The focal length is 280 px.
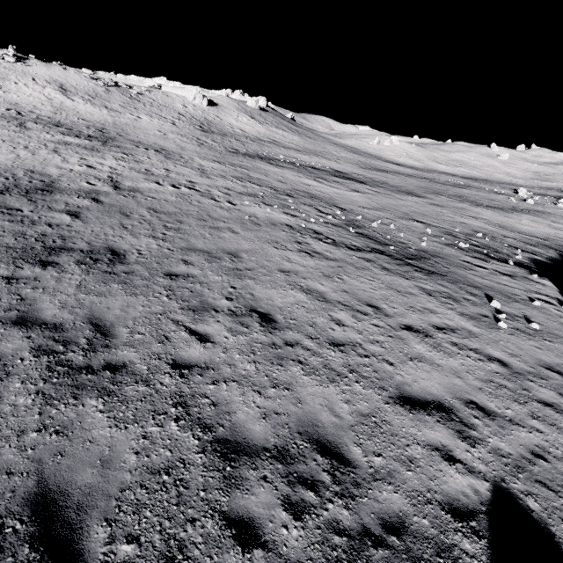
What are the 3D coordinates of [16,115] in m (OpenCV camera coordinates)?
(-25.56, -15.98, 27.12)

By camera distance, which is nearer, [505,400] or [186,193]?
[505,400]

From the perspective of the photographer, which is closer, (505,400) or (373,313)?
(505,400)

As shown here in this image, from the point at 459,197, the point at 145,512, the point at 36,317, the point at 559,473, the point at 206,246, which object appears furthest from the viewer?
the point at 459,197

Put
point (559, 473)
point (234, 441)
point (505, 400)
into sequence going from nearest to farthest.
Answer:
point (234, 441) < point (559, 473) < point (505, 400)

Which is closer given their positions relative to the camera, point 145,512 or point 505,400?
point 145,512

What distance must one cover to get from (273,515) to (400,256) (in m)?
13.3

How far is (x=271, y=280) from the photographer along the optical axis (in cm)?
1034

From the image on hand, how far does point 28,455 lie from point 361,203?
24422 mm

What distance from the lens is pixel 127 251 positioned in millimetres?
10312

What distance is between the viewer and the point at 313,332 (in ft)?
26.8

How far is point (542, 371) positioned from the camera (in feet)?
27.8

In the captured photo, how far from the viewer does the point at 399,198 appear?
1171 inches

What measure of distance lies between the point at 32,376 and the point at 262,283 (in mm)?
6434

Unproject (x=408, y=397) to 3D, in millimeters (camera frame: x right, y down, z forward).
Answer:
(3039, 2766, 6730)

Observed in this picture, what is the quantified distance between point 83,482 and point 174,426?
1406mm

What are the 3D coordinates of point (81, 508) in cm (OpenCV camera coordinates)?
(-271, 308, 381)

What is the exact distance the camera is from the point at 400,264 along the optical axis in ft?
45.5

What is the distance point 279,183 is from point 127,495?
23904 millimetres

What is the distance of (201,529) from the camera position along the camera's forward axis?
12.7 ft

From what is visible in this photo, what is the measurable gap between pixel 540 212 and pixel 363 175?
82.8 feet

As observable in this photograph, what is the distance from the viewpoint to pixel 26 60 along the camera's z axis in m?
43.4

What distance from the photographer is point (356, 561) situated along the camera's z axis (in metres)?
3.90
